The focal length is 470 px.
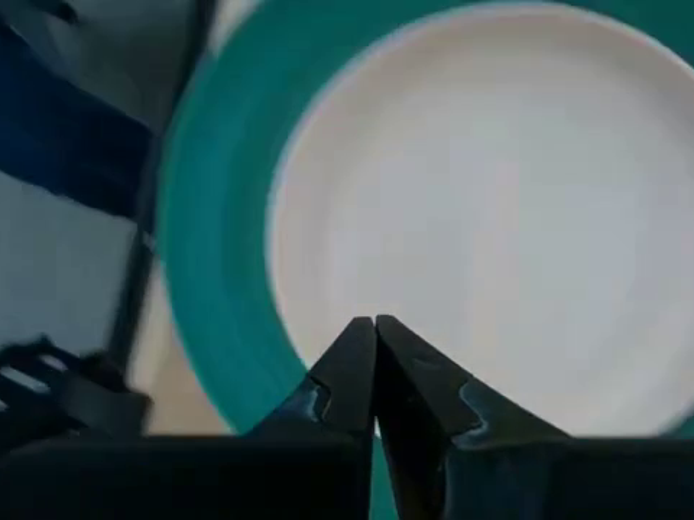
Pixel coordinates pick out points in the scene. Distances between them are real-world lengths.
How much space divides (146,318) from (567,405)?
0.218 meters

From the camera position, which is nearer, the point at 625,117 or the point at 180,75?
the point at 625,117

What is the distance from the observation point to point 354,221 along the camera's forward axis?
0.226 meters

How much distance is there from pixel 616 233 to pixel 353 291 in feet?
0.388

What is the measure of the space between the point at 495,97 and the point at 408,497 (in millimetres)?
178

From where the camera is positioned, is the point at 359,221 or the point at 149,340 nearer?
the point at 359,221

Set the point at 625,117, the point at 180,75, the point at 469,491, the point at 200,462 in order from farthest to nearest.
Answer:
the point at 180,75, the point at 625,117, the point at 469,491, the point at 200,462

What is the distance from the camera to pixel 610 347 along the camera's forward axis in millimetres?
207

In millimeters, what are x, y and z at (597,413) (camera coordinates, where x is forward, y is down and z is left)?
(210, 68, -111)

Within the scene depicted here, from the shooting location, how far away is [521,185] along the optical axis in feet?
0.687

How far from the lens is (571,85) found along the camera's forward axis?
7.93 inches

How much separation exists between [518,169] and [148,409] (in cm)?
23.2

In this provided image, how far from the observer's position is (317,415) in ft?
0.198

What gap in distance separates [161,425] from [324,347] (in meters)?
0.109

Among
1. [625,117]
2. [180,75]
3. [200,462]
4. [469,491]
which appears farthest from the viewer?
[180,75]

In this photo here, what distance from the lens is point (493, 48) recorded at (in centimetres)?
20.7

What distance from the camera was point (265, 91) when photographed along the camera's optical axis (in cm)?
21.8

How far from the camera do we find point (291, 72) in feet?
0.713

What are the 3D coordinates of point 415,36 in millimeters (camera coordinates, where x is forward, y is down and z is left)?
(213, -102, -31)

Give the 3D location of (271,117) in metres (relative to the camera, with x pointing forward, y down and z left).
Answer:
(0.222, -0.068, 0.036)

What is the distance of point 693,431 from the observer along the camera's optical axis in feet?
0.661

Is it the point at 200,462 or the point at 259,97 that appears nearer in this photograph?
the point at 200,462

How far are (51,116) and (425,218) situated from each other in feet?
0.722
